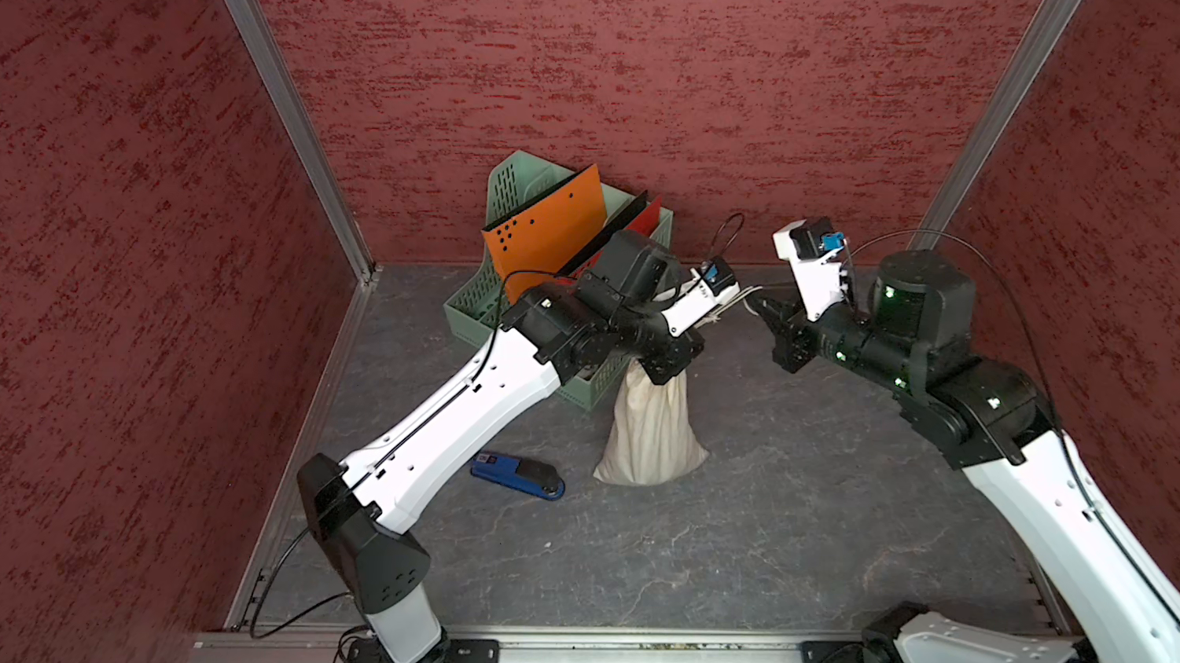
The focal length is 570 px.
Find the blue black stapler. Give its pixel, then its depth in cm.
(541, 480), 92.4 cm
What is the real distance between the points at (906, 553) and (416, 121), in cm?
106.9
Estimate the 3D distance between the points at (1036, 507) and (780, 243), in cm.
29.0
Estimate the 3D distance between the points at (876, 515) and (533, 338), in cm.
70.0
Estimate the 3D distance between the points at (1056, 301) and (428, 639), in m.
0.98
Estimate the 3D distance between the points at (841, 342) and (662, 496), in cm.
48.2
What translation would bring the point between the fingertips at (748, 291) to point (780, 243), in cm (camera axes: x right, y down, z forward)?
0.7, -4.2, -9.5
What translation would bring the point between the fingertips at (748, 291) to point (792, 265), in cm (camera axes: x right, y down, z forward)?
1.7, -2.0, -10.3
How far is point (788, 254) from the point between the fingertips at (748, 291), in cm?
11.1
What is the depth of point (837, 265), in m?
0.53
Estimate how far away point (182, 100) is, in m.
0.74
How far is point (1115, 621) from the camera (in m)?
0.40
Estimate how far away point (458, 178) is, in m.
1.09
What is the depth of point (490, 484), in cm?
92.1
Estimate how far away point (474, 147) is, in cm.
104.1
